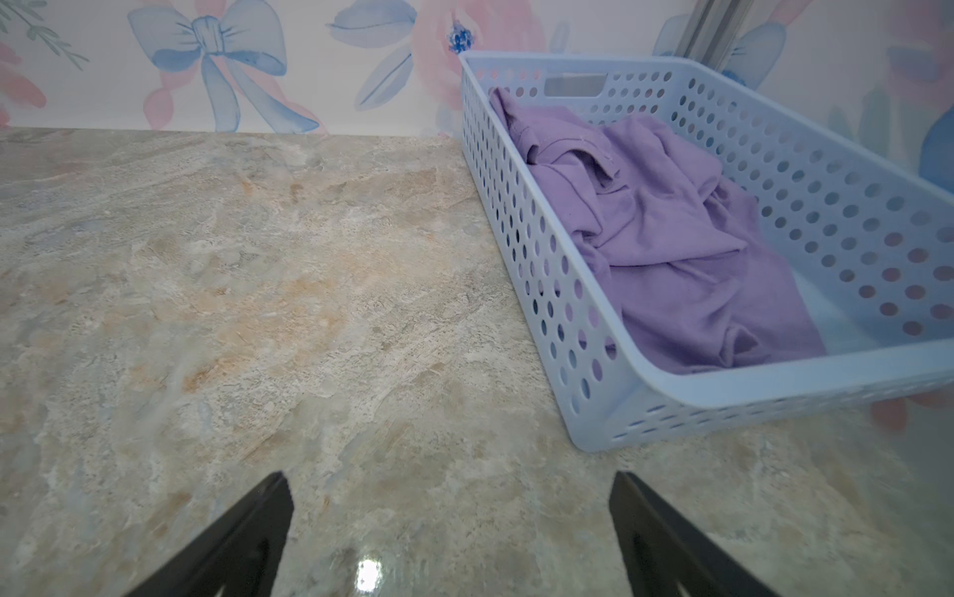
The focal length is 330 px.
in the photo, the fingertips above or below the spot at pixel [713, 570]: Above.
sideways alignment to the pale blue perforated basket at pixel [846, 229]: Right: 0.271 metres.
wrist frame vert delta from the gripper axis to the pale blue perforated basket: Up: 0.023 metres.
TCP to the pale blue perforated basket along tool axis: 0.171 metres.
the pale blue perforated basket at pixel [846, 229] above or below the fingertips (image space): Above.
